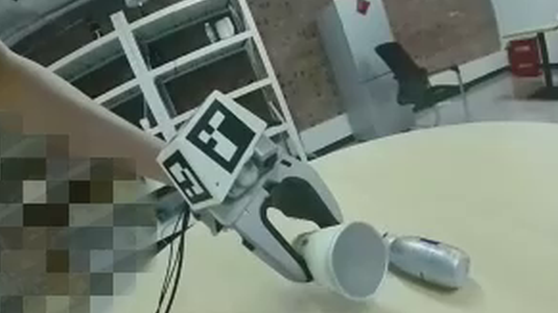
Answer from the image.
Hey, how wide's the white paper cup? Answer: 7.8 cm.
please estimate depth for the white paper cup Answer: 27.4 cm.
